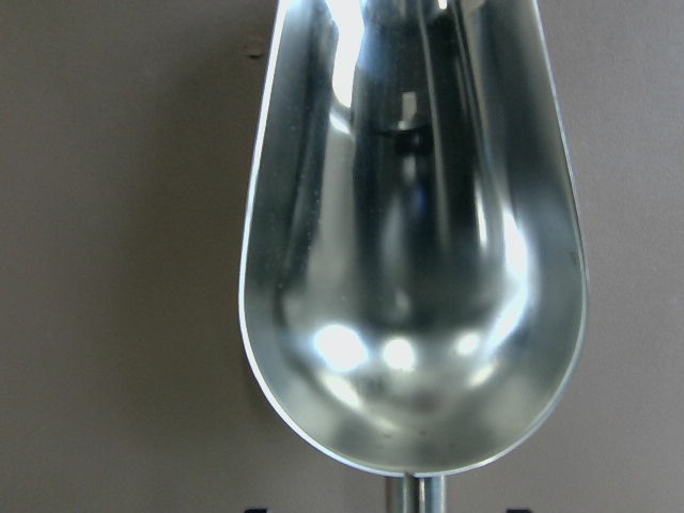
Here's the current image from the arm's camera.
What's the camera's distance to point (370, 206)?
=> 15.7 cm.
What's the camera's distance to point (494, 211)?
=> 16.0 cm.
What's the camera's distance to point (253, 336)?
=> 14.8 cm.
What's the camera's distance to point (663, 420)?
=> 19.8 cm.
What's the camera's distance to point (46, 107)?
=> 15.7 cm.
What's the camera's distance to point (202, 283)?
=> 17.3 cm.
